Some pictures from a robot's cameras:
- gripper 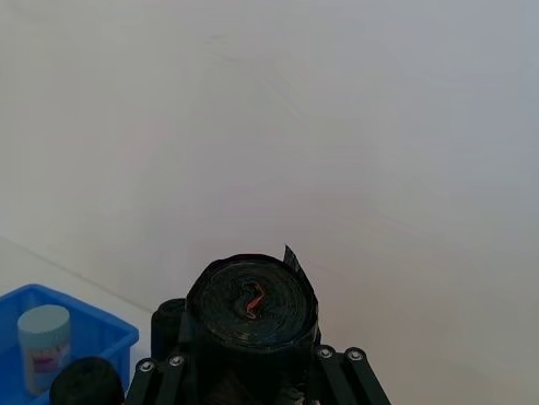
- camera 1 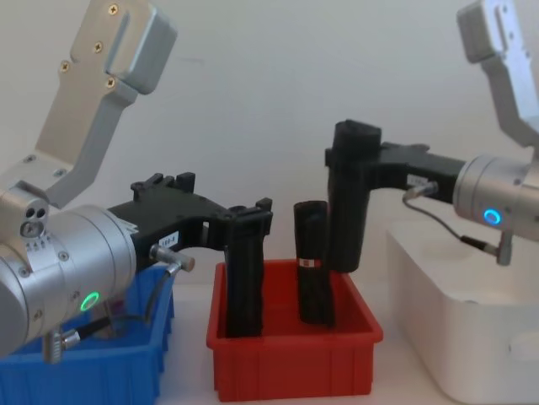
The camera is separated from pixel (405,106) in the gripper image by 0.373m.
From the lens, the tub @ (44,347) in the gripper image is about 0.413m away.
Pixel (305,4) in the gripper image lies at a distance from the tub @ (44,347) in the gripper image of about 0.416m.
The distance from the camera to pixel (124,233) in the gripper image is 0.592m.
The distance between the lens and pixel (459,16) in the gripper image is 0.337m.
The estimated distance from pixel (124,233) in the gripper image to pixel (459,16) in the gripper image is 0.472m.
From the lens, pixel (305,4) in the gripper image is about 0.393m away.
